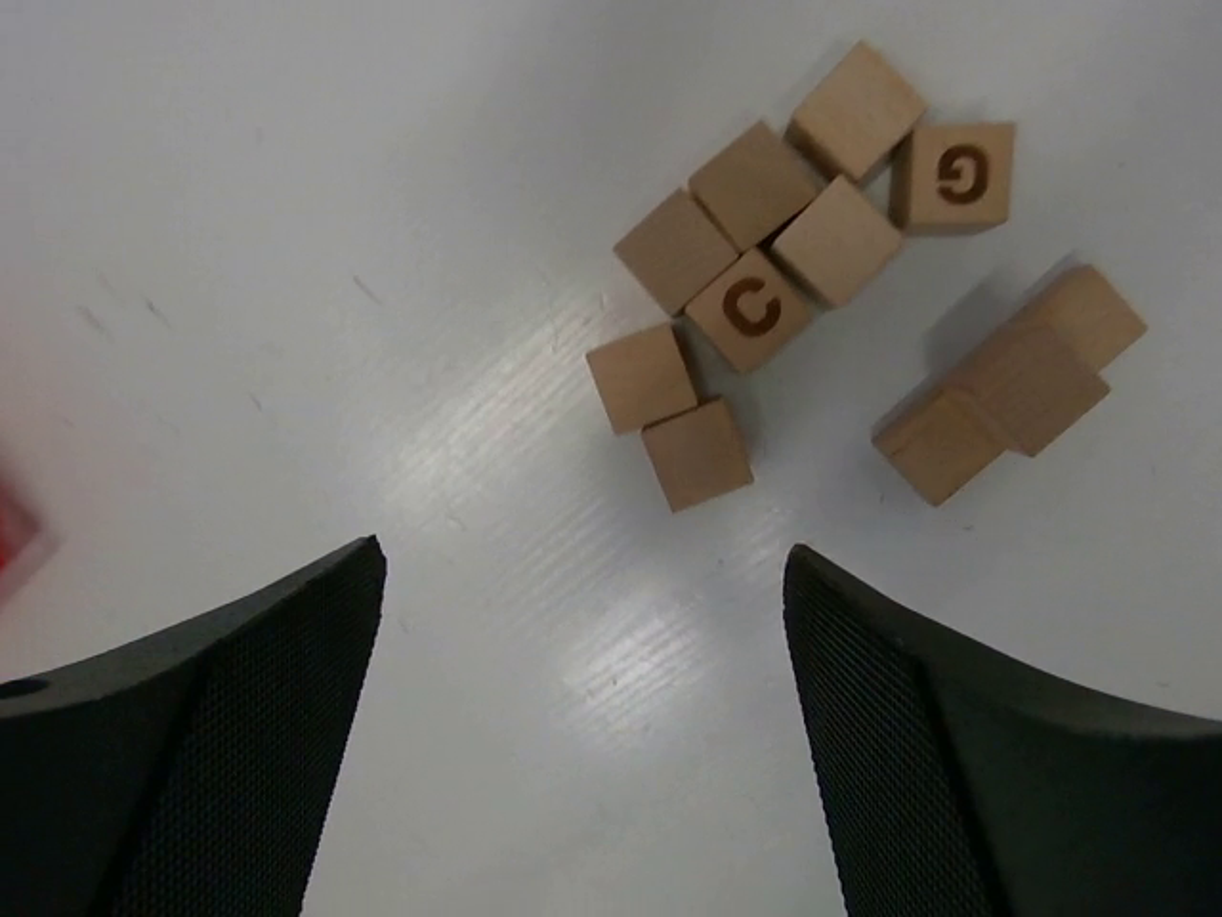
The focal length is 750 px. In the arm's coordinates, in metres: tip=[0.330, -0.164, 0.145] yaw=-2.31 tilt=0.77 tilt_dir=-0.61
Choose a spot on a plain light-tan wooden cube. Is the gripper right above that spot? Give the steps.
Plain light-tan wooden cube: at (863, 109)
Going straight down, the gripper lands at: (639, 467)
Gap right in the image ≈ 0.071 m
Gap up in the image ≈ 0.116 m
Image right, in the arm's axes = (cos(yaw), sin(yaw)) = (cos(-2.31), sin(-2.31)) = (-0.674, -0.739)
Image up, in the arm's axes = (-sin(yaw), cos(yaw)) = (0.739, -0.674)
Move = gap right * image right + gap up * image up = 0.071 * (-0.674, -0.739) + 0.116 * (0.739, -0.674) = (0.038, -0.131) m
Goal = tip + move = (0.330, -0.164) + (0.038, -0.131) = (0.368, -0.295) m
Distance to move = sqrt(0.038^2 + (-0.131)^2) = 0.136 m
Lined up (within 0.02 m)? 0.136 >= 0.02, so no
